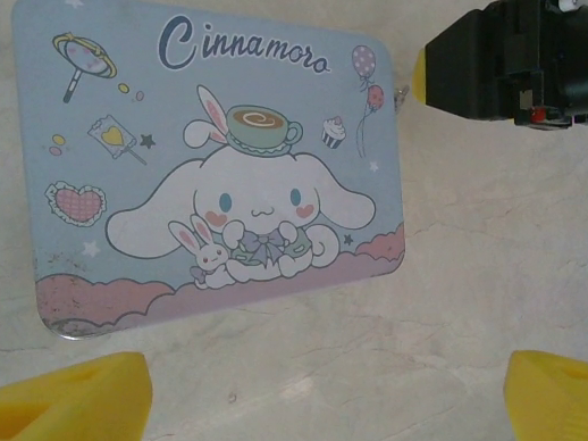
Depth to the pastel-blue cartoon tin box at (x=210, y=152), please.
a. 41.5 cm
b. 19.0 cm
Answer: b
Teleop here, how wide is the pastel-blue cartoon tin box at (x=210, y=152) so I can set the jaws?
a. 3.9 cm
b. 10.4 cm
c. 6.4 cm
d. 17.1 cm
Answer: d
